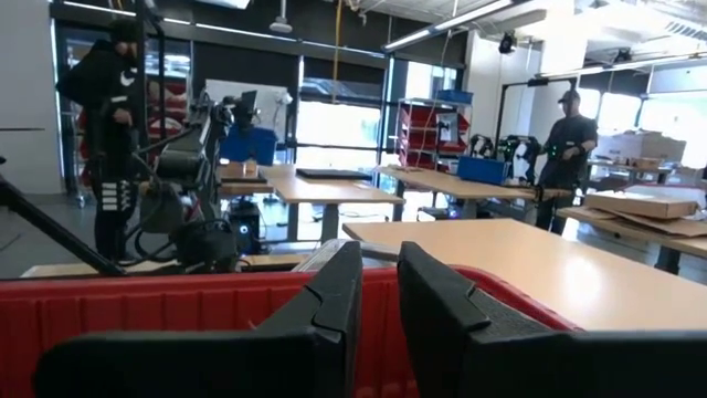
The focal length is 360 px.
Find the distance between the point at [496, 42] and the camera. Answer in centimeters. About 501 cm.
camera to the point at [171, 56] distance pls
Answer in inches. Around 170 in.
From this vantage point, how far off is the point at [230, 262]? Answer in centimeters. Its depth is about 62 cm.
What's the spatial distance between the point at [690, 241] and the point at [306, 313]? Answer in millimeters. Best guess: 1713 mm.
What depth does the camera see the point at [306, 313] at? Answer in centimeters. I'd say 6 cm.
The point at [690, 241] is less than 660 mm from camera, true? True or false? false
